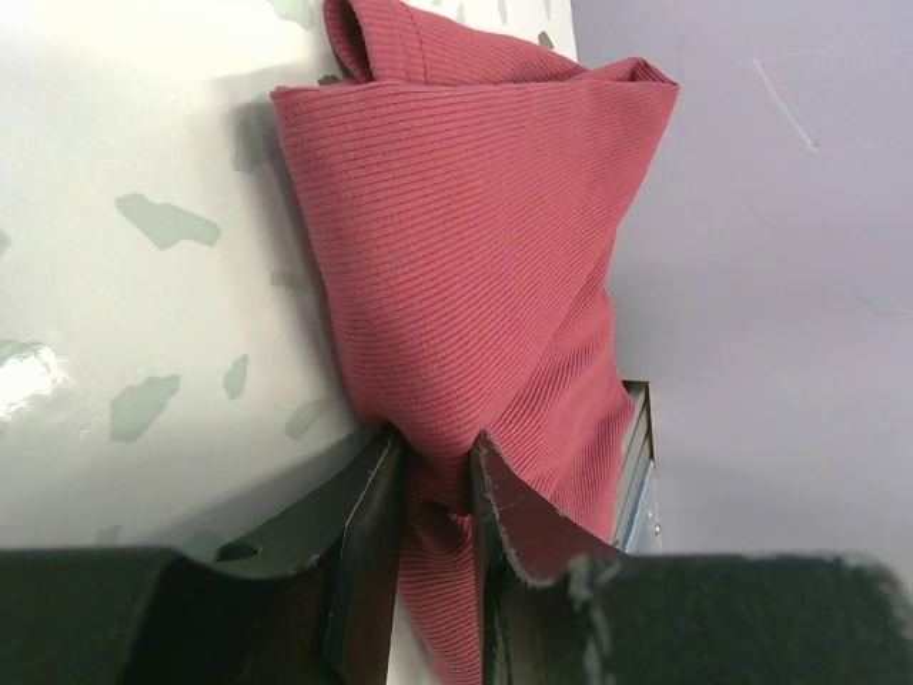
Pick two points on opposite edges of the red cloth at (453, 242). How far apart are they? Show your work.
Physical span ~ 16.7 cm
Edge pixels: (404, 598), (483, 33)
Apparent span = sqrt((483 - 404)**2 + (598 - 33)**2) = 570 px
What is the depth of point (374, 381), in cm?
13.2
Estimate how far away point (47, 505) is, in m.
0.080
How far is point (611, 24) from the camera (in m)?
0.303
